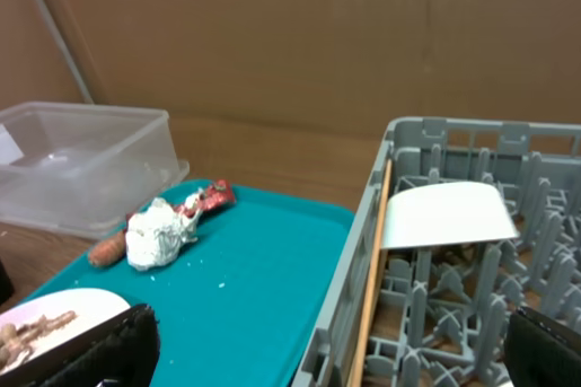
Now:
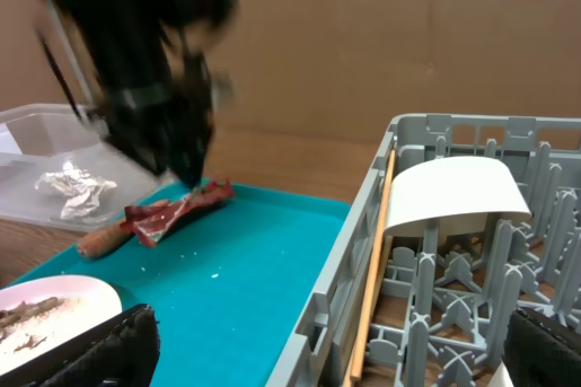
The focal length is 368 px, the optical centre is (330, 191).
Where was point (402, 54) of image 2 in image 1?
[398, 50]
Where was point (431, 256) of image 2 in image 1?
[424, 286]
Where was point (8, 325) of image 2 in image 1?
[32, 340]
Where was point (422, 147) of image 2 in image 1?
[418, 149]
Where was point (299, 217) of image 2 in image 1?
[299, 221]
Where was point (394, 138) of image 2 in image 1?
[390, 145]
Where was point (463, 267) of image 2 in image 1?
[454, 280]
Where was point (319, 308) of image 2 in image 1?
[322, 340]
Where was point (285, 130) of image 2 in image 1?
[283, 122]
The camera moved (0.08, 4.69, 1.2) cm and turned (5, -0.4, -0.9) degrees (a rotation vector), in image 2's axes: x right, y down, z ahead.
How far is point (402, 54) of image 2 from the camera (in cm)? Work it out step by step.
Same point in image 1: (398, 50)
Lens distortion: small
Corrected for the turn = (398, 50) rotated by (-5, 0.4, 0.9) degrees = (401, 87)
Disparity in y = 87 - 54 = 33 px
Pixels from centre = 87 - 191 = -104 px
Depth = (focal length × move down - pixels from centre × move ahead) / disparity = (368 × 4.69 - (-104) × 1.2) / 33 = (1725.92 - (-124.8)) / 33 = 1850.72 / 33 = 56.1 cm
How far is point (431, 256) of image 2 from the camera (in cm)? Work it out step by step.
Same point in image 1: (424, 286)
Lens distortion: small
Corrected for the turn = (424, 286) rotated by (-5, 0.4, 0.9) degrees = (428, 323)
Disparity in y = 323 - 256 = 67 px
Pixels from centre = 323 - 191 = 132 px
Depth = (focal length × move down - pixels from centre × move ahead) / disparity = (368 × 4.69 - 132 × 1.2) / 67 = (1725.92 - 158.4) / 67 = 1567.52 / 67 = 23.4 cm
